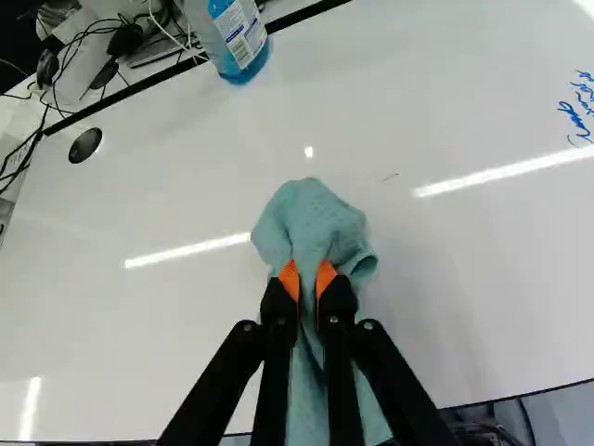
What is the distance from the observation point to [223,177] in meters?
0.325

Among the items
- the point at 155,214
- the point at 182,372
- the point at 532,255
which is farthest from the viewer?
the point at 155,214

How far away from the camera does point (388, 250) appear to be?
0.233m

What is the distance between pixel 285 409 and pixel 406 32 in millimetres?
478

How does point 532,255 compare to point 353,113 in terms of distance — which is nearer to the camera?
point 532,255

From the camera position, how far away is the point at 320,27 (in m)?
0.387

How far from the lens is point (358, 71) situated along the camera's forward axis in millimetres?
329

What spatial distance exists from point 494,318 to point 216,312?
278mm

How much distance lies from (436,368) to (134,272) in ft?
1.238

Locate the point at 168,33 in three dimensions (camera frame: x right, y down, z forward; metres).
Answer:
(-0.269, -0.386, 0.422)

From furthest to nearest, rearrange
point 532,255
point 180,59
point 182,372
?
point 180,59 → point 182,372 → point 532,255

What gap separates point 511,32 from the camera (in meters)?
0.287

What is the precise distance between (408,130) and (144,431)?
1.507ft

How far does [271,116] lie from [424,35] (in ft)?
0.842

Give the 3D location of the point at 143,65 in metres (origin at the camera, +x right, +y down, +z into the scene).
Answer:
(-0.364, -0.371, 0.484)

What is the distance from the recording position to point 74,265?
341 mm

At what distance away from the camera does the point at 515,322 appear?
18.6cm

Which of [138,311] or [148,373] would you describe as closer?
[148,373]

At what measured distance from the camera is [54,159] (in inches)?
18.28

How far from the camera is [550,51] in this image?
26.3 centimetres

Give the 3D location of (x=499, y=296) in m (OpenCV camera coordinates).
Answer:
(0.174, 0.059, 0.196)

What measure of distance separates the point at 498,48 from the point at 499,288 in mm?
317

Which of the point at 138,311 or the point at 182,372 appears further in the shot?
the point at 138,311
